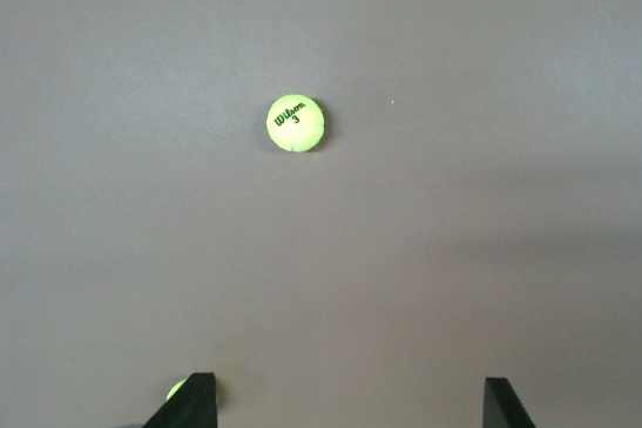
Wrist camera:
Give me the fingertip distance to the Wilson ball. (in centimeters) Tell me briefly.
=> Approximately 41.5 centimetres.
